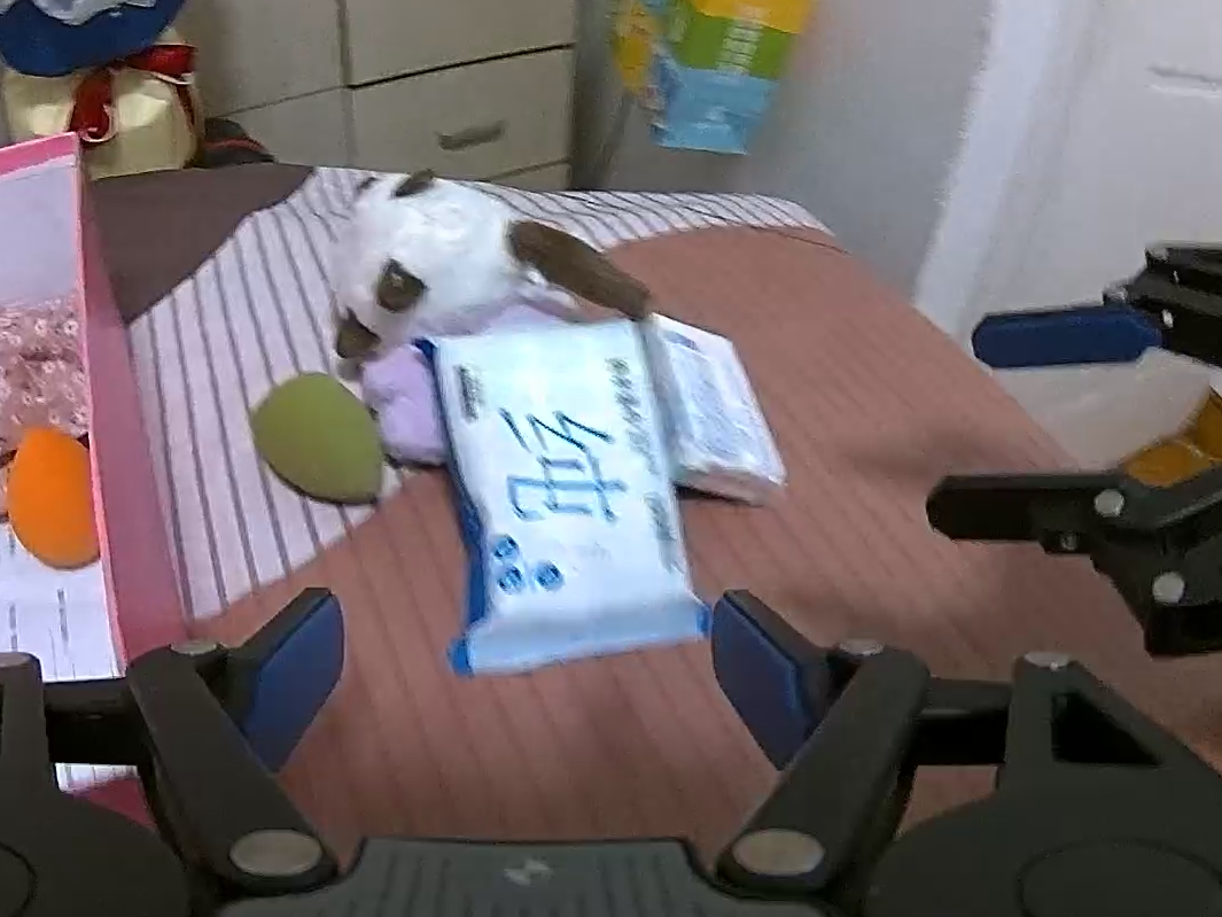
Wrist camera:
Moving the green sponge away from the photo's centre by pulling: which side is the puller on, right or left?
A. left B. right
A
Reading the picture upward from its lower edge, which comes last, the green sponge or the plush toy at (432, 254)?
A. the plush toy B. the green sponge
A
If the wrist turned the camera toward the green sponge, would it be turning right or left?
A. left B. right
A
